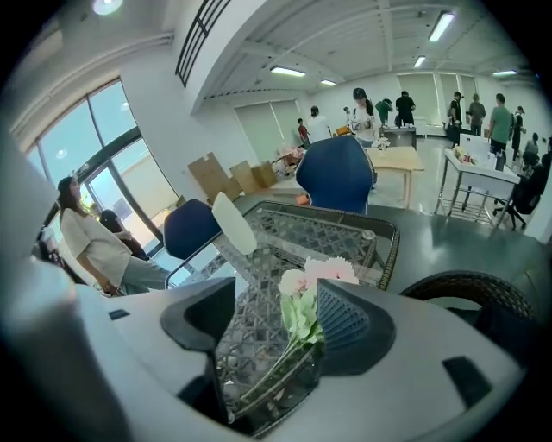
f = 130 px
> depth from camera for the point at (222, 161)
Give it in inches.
125.8in
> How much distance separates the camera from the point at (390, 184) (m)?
1.735m
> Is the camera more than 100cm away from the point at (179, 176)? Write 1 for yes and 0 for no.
1
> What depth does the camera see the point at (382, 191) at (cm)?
167.5cm
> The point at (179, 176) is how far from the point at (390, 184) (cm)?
427.8cm
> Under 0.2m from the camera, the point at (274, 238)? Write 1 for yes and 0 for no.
0
